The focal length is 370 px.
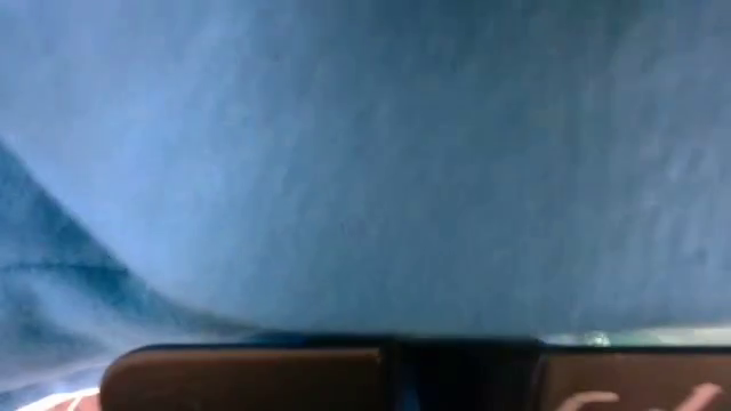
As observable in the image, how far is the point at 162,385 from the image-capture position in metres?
0.036

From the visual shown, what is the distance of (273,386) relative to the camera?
0.119ft

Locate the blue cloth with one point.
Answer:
(366, 161)

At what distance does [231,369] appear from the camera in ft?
0.118

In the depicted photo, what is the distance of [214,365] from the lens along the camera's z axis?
0.036 meters

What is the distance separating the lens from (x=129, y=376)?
0.118ft

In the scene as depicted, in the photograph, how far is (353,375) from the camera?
36mm

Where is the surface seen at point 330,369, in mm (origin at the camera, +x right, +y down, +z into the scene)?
(-4, 16, 37)

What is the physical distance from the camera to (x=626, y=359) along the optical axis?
0.119ft

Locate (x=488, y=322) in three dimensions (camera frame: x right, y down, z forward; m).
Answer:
(0.019, 0.018, 0.060)

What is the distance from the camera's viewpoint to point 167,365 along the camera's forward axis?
0.036 m
